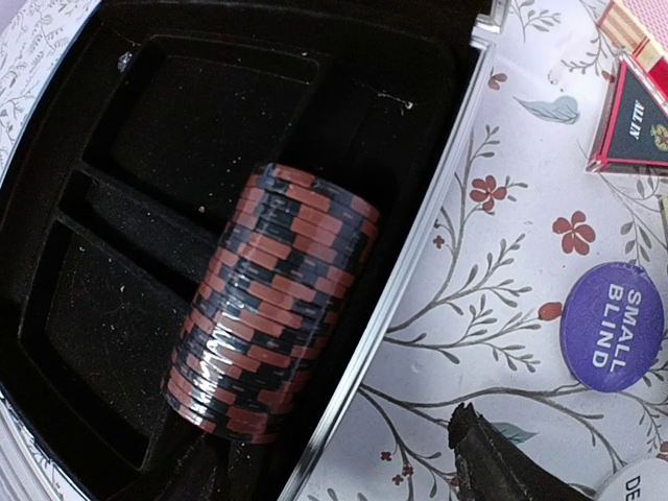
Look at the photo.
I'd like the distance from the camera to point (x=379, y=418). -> 11.0 cm
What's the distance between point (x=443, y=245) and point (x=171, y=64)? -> 14.4 cm
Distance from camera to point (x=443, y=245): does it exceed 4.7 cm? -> Yes
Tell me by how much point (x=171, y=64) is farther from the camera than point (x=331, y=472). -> 3.0 cm
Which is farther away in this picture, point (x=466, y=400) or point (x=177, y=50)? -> Point (x=177, y=50)
